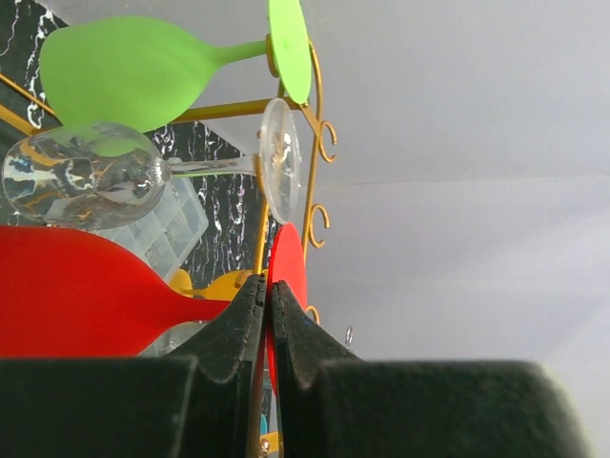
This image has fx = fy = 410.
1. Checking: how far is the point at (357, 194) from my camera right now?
1.090 m
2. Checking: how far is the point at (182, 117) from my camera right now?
0.322 m
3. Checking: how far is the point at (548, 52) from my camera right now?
0.544 m
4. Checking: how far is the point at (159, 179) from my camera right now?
0.249 m
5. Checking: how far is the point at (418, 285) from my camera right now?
0.983 m
